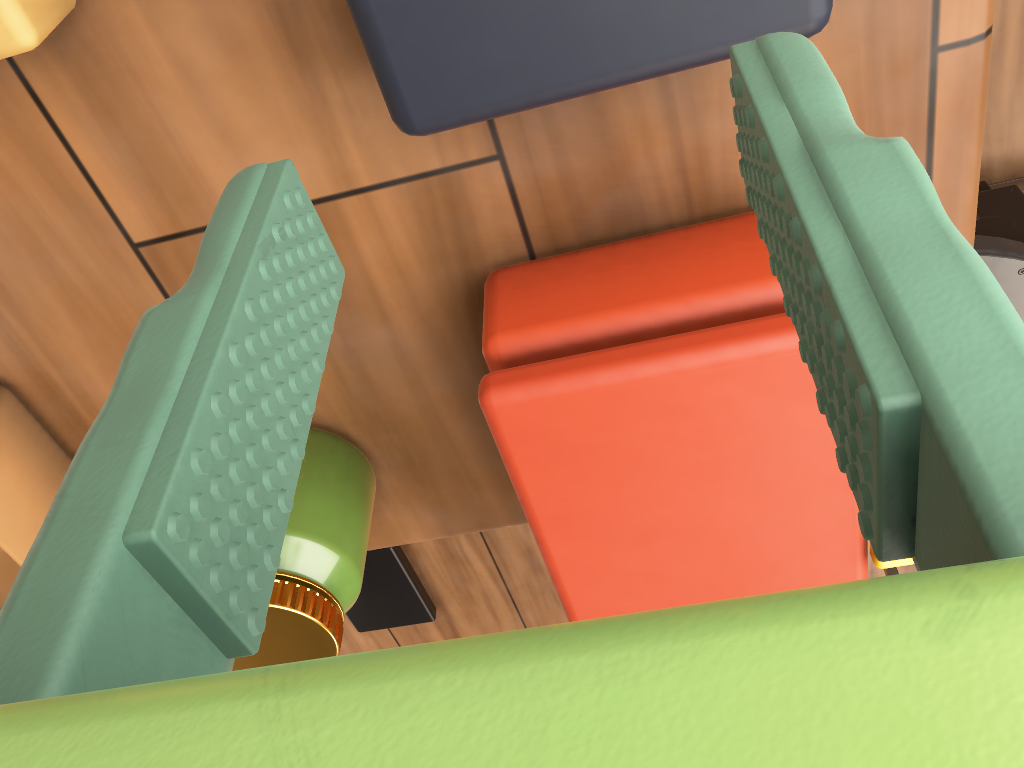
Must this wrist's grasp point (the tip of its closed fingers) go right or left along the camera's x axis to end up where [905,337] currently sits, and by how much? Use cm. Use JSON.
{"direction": "right", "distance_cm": 3.1}

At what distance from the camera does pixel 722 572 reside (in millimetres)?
346

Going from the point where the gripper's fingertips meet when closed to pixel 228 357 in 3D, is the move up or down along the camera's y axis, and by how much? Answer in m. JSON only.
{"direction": "down", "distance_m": 0.034}

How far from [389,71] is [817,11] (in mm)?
109

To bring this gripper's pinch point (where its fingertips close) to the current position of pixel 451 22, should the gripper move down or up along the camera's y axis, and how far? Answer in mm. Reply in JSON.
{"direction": "up", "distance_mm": 54}

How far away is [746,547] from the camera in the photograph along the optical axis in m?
0.336

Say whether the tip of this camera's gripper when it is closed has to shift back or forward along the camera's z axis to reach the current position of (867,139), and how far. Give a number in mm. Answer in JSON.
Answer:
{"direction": "back", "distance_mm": 44}

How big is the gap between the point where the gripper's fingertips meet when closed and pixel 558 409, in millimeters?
154

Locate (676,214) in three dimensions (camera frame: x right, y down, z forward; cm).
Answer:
(5.9, -6.0, 32.5)

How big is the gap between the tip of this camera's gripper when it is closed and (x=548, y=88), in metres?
0.108

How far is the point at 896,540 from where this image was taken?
0.084 meters

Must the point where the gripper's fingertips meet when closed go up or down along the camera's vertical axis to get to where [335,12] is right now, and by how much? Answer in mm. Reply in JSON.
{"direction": "up", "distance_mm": 76}

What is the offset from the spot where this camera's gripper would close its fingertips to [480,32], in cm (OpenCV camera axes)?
(-0.9, -5.2, 8.9)

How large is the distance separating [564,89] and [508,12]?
0.083 ft

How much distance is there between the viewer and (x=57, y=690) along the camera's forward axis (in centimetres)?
7.3

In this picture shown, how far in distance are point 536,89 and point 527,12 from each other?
0.020 m

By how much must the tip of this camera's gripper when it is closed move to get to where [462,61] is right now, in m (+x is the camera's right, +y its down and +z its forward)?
(-0.014, -0.046, 0.095)

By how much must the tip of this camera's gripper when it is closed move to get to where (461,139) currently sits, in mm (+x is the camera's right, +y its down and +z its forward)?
(-18, -45, 164)

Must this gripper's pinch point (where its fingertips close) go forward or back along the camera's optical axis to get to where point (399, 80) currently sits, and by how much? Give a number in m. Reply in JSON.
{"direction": "forward", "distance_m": 0.098}

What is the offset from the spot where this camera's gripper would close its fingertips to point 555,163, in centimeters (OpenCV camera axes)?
(1.4, -3.8, 17.0)
